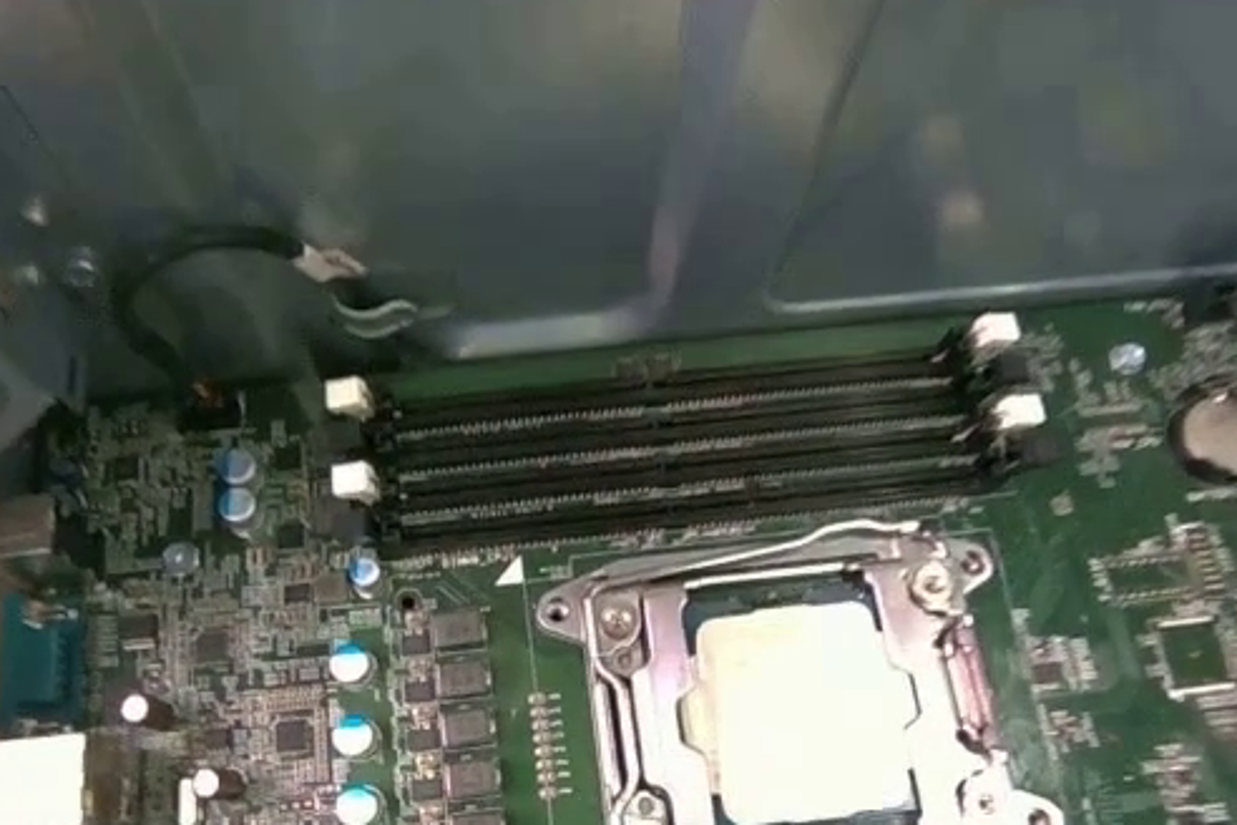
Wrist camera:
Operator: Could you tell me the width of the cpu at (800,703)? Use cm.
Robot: Roughly 4.8 cm.
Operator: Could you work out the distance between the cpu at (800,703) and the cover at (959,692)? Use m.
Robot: ~0.035 m
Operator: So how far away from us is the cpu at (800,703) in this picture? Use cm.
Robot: 20.5 cm.
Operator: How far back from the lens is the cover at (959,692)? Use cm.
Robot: I'd estimate 20.9 cm.
